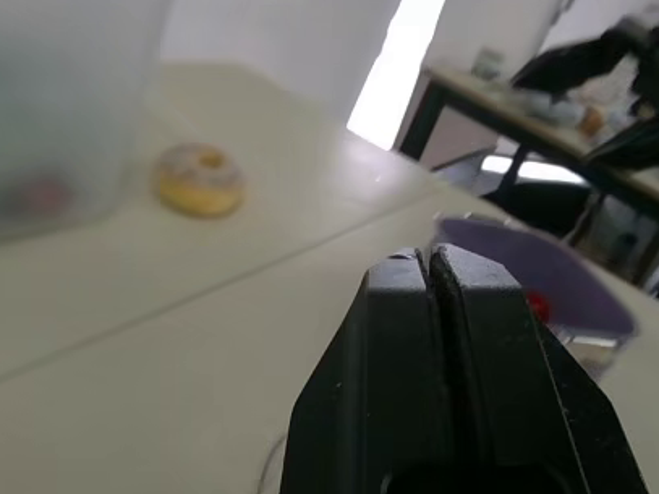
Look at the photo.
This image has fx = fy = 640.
- Which object has the greater depth, the point at <280, 266> or the point at <308, 109>?
[A] the point at <308, 109> [B] the point at <280, 266>
- [A] the point at <308, 109>
- Farther one, the point at <240, 164> or the point at <638, 94>?
[A] the point at <638, 94> [B] the point at <240, 164>
- [B] the point at <240, 164>
- Compute the depth difference, the point at <221, 269> minus the point at <646, 83>.
[A] 15.0 cm [B] 25.1 cm [C] 9.0 cm
- [A] 15.0 cm
- What depth does the camera see the point at <405, 352> at?
[A] 1.4 cm [B] 3.1 cm [C] 6.6 cm [D] 14.4 cm
- [C] 6.6 cm
- How far apart are the point at <240, 164> and the point at <646, 83> in real space, point to point?
[A] 61.6 cm [B] 40.3 cm
- [B] 40.3 cm
